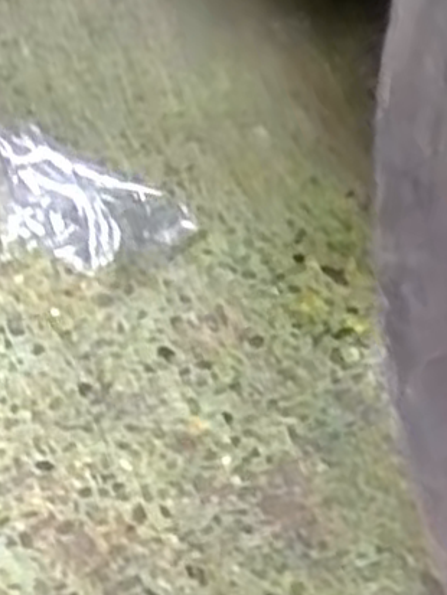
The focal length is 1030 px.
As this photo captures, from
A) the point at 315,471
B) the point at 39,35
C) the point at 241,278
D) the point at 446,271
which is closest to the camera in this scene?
the point at 446,271

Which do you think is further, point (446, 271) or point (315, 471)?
point (315, 471)

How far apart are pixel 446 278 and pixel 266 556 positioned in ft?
1.22

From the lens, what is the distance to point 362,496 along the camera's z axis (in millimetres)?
852

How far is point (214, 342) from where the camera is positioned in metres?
0.94

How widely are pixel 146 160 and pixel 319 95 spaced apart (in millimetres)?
214

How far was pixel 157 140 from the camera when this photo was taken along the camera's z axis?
43.24 inches

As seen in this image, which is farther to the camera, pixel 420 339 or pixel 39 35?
pixel 39 35

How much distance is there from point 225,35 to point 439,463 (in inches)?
30.36

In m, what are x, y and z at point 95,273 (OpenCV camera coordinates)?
(-0.119, -0.023, 0.954)

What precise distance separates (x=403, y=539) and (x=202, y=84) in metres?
0.58

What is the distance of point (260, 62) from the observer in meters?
1.19

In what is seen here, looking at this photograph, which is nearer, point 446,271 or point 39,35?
point 446,271

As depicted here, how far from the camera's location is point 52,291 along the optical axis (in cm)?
94.8

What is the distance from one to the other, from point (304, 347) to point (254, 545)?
204mm

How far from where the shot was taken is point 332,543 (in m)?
0.82

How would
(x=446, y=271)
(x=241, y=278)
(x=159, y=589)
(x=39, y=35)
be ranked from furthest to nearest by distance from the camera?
1. (x=39, y=35)
2. (x=241, y=278)
3. (x=159, y=589)
4. (x=446, y=271)

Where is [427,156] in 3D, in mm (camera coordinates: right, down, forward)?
(93, -64, 486)

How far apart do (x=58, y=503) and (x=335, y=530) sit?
222 mm

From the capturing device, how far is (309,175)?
1091 millimetres

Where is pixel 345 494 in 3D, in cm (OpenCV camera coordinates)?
(9.9, 16.2, 85.2)

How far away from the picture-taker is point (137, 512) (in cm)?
81.6

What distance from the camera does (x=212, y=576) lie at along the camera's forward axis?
79.3cm
